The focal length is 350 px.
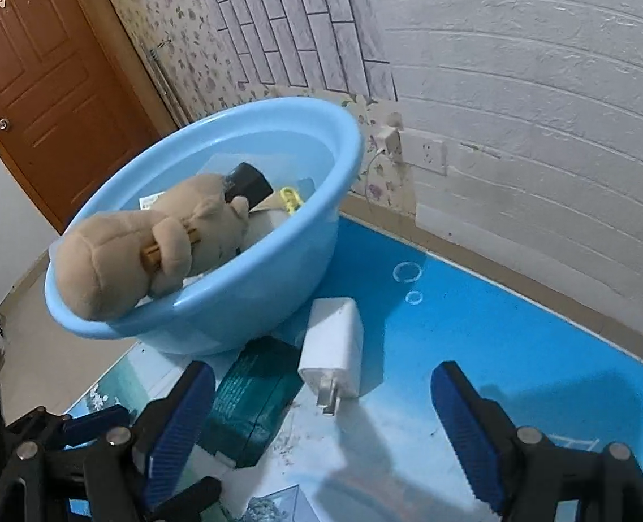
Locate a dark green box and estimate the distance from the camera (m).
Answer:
[254, 394], 0.194 m

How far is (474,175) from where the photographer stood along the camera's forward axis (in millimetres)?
658

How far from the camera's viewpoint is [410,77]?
1.973 feet

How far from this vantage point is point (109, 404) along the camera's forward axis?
22.0 cm

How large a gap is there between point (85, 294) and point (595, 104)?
611 millimetres

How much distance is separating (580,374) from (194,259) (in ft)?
0.698

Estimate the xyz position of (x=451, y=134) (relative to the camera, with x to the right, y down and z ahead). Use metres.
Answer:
(0.259, -0.255, 0.634)

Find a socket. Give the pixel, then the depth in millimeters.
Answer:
(432,153), 708 millimeters

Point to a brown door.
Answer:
[34,55]

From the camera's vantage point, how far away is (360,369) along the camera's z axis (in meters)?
0.196

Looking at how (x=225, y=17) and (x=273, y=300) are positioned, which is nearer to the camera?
(x=273, y=300)

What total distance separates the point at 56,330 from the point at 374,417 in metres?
1.689

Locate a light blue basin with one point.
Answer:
(271, 281)

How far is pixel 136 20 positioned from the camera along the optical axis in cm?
120.4

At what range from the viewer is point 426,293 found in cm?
22.0

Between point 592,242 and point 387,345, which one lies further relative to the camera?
point 592,242

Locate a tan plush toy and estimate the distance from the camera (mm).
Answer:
(141, 247), 127 mm

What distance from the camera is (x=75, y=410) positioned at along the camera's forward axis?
0.222 metres

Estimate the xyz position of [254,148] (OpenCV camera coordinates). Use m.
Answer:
(-0.062, -0.104, 0.307)

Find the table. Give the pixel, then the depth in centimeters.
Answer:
(526, 343), 17.4 centimeters

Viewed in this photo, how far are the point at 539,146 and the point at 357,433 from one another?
1.858 feet

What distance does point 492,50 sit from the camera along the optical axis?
43.7 cm

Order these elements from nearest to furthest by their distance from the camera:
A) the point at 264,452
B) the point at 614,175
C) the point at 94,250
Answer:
1. the point at 94,250
2. the point at 264,452
3. the point at 614,175
